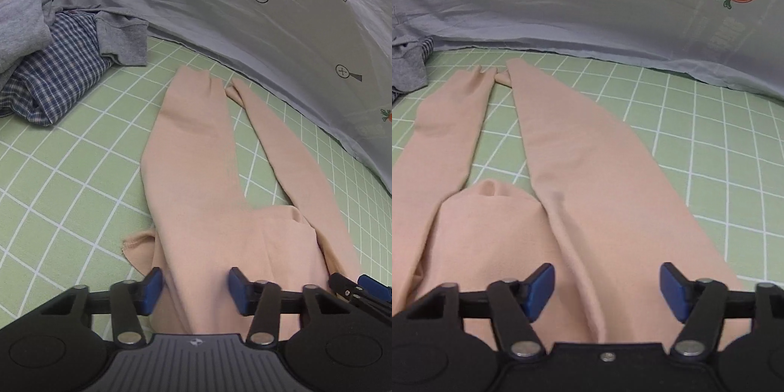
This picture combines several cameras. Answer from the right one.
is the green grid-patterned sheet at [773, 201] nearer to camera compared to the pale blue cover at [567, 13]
Yes

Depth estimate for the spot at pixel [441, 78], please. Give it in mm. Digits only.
374

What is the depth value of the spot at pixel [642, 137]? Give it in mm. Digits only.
275

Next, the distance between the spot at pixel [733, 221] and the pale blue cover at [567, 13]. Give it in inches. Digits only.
14.2

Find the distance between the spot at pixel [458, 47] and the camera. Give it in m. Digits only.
0.432

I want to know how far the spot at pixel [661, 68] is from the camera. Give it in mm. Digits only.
350

